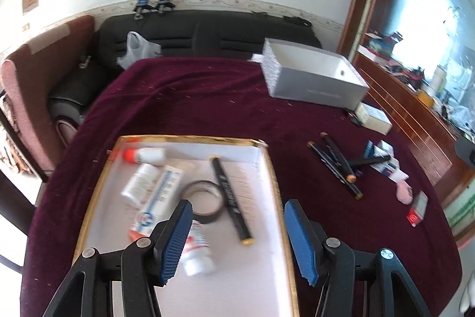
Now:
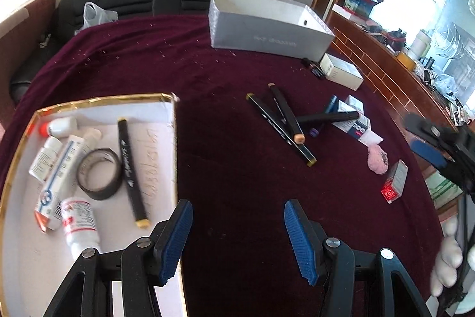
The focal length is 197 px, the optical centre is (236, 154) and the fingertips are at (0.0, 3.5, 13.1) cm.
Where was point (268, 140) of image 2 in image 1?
[327, 180]
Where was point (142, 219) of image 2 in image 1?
[247, 238]
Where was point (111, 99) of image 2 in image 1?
[207, 139]
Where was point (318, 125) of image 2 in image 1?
[360, 167]
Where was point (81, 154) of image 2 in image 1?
[181, 183]
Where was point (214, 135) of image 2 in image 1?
[289, 175]
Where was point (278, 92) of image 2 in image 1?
[330, 141]
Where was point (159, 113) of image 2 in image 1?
[248, 155]
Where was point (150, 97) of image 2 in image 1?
[242, 141]
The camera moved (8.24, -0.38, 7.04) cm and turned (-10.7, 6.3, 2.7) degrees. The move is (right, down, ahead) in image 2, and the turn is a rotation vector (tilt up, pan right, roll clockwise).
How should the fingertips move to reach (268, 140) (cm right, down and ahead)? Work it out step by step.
In image 1: (327, 180)
Lens distortion: too large to triangulate
Depth ≈ 26.9 cm
Right of the camera = (x - centre x) × depth / focal length = (268 - 236) × 26.9 / 197 = 4.4 cm
Down from the camera = (y - centre y) × depth / focal length = (140 - 154) × 26.9 / 197 = -1.9 cm
From the fingertips = (right, down, depth) - fingertips = (4.4, -1.9, 26.9) - (0.0, 3.5, 13.1) = (4.4, -5.4, 13.8) cm
If I closed now, would that point be between the fingertips? no
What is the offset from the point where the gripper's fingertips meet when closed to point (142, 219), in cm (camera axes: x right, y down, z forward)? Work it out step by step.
In image 1: (247, 238)
Lens distortion: too large to triangulate
Depth ≈ 16.3 cm
Right of the camera ≈ -8.8 cm
Down from the camera ≈ 6.2 cm
From the fingertips = (right, down, depth) - fingertips = (-8.8, 6.2, 16.3) - (0.0, 3.5, 13.1) = (-8.8, 2.7, 3.2) cm
If I closed now, would that point be between the fingertips? no
